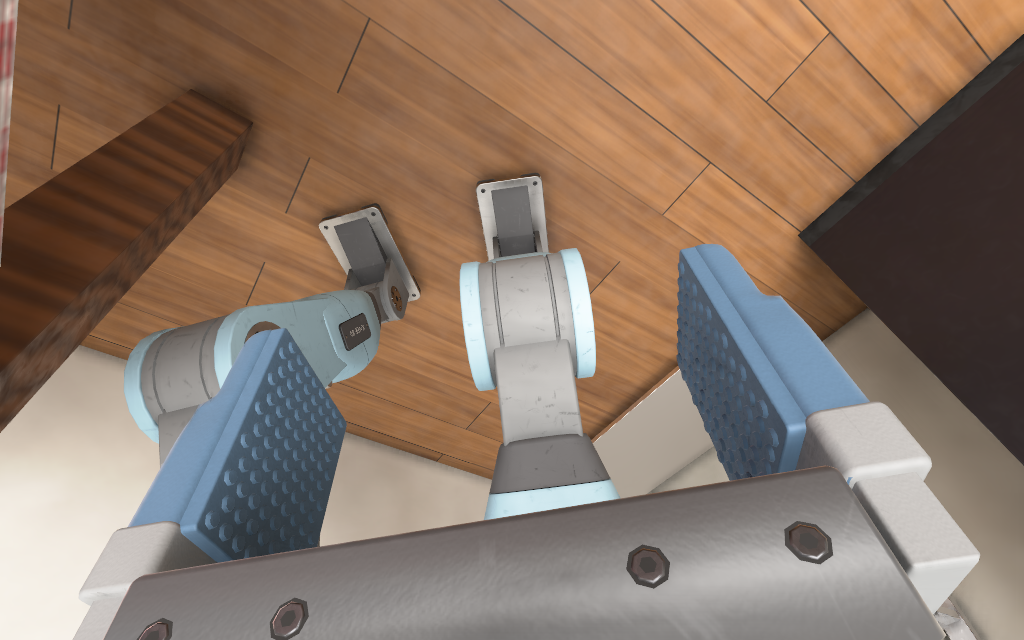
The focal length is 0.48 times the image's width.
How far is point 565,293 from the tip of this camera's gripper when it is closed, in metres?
0.33

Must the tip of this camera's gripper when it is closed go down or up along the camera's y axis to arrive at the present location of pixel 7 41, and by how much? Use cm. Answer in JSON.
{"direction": "up", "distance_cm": 11.9}

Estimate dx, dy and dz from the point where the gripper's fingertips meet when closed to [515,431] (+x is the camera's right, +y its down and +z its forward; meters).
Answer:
(0.008, 0.090, 0.306)

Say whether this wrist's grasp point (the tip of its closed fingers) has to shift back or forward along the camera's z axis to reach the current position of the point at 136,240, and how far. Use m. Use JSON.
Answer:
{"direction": "forward", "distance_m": 0.436}

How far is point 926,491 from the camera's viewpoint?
65 millimetres

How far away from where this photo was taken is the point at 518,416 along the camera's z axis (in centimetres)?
44.0

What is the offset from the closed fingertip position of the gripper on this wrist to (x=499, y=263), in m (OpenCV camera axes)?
(-0.007, -0.061, 0.357)

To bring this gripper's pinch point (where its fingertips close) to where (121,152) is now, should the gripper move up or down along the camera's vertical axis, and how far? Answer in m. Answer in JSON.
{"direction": "up", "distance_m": 0.218}

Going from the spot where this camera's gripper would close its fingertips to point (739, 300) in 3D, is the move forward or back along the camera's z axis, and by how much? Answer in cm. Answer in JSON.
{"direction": "back", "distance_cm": 3.4}

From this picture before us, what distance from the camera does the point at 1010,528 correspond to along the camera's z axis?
2.790ft

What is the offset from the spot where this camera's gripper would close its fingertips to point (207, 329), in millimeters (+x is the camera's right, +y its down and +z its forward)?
(-294, 3, 366)

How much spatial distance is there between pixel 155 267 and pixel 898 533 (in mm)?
1247

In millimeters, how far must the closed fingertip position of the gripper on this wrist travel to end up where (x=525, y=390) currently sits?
319

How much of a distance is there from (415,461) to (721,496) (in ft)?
4.84

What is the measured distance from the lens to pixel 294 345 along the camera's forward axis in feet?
0.41

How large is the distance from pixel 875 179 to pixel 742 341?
1.13m

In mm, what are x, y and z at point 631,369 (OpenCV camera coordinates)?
(307, 127, 1300)

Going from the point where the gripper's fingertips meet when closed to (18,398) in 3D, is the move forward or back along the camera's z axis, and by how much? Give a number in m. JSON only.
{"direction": "forward", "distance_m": 0.327}

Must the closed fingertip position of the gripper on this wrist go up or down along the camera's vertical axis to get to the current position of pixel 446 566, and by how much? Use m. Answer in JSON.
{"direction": "down", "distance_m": 0.024}

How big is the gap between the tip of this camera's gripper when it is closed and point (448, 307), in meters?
1.02
